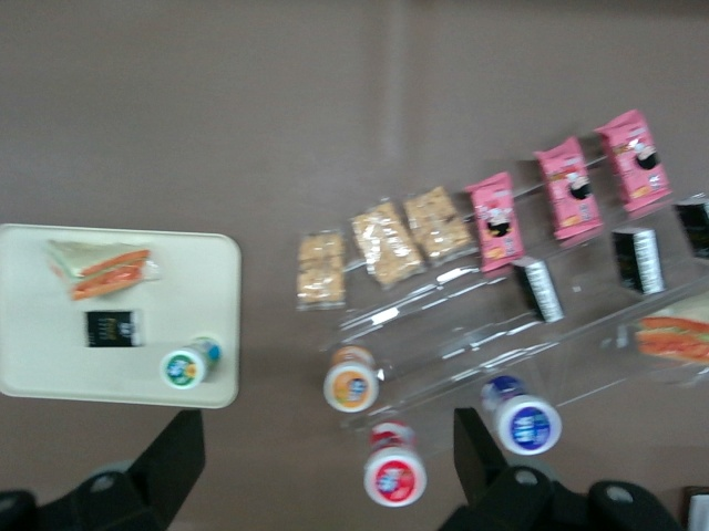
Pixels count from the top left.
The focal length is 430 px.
[INFO] sensor-to-tray at 34,354 distance: 65.5 centimetres
[INFO] pixel 137,447 camera depth: 66.4 centimetres
[INFO] depth of pixel 239,129: 62.2 centimetres
